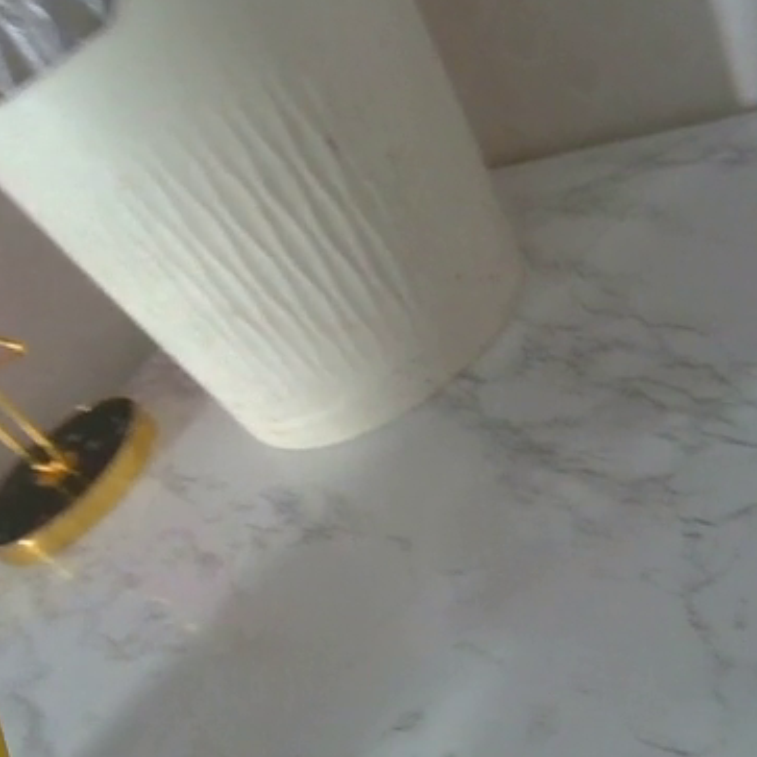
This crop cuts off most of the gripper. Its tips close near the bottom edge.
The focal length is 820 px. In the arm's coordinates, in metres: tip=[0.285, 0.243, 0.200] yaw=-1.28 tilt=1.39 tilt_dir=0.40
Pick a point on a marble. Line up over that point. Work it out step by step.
Marble: pixel (509, 657)
Going straight down, the gripper lands: below the picture
Gap right in the picture ≈ -0.055 m
Gap up in the picture ≈ 0.152 m
Picture right, in the arm's axes = (cos(yaw), sin(yaw)) = (cos(-1.28), sin(-1.28)) = (0.287, -0.958)
Picture up, in the arm's axes = (-sin(yaw), cos(yaw)) = (0.958, 0.287)
Move = gap right × picture right + gap up × picture up = -0.055 × (0.287, -0.958) + 0.152 × (0.958, 0.287) = (0.130, 0.096) m
Target = tip + move = (0.285, 0.243) + (0.130, 0.096) = (0.415, 0.339) m
Length of the move = √(0.130² + 0.096²) = 0.162 m
Lined up already (within 0.02 m)? 0.162 ≥ 0.02, so no
